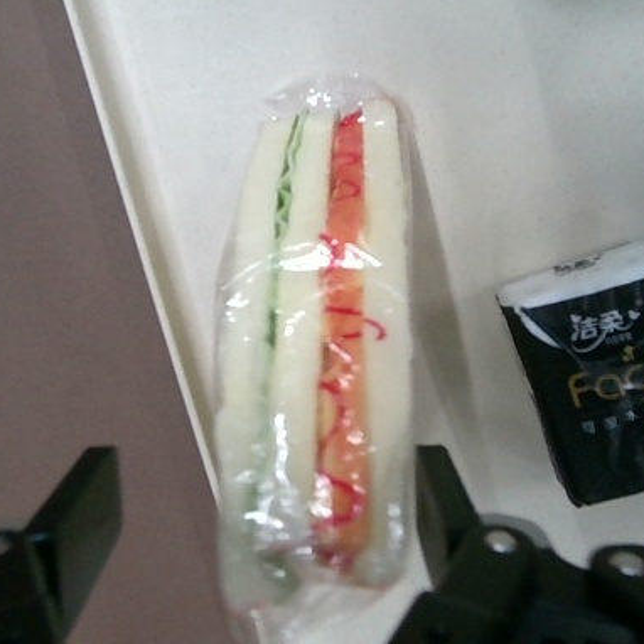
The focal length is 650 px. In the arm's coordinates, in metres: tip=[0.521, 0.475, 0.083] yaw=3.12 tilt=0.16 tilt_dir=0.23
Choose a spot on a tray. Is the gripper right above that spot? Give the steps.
Tray: at (639, 88)
Going straight down, the gripper lands at: (271, 463)
Error right in the image ~ 0.105 m
Error up in the image ~ 0.090 m
Image right, in the arm's axes = (cos(yaw), sin(yaw)) = (cos(3.12), sin(3.12)) = (-1.000, 0.022)
Image up, in the arm's axes = (-sin(yaw), cos(yaw)) = (-0.022, -1.000)
Move = error right * image right + error up * image up = 0.105 * (-1.000, 0.022) + 0.090 * (-0.022, -1.000) = (-0.107, -0.088) m
Goal = tip + move = (0.521, 0.475) + (-0.107, -0.088) = (0.414, 0.387) m
Distance to move = sqrt((-0.107)**2 + (-0.088)**2) = 0.139 m
Lined up (within 0.02 m)? 0.139 >= 0.02, so no
